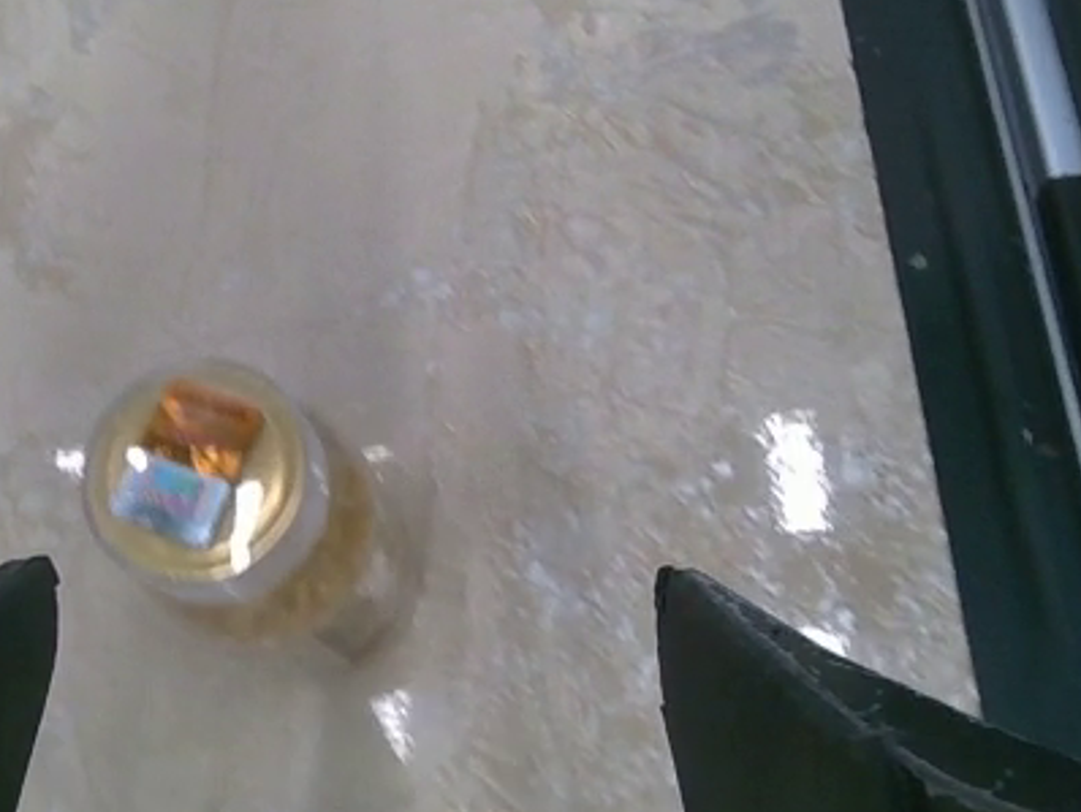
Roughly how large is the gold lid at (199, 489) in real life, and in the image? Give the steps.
Physical span: about 4.0 cm
Edge pixels: (199, 362), (199, 598)
Span in the image = 598 - 362 = 236 px
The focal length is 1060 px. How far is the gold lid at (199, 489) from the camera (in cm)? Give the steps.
Distance = focal length * physical span / span in the image = 1060 * 4.0 / 236 = 18.0 cm
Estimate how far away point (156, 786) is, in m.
0.251
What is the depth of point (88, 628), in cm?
26.6
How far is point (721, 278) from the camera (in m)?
0.273
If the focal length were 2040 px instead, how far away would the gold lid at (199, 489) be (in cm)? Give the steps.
Distance = focal length * physical span / span in the image = 2040 * 4.0 / 236 = 34.6 cm
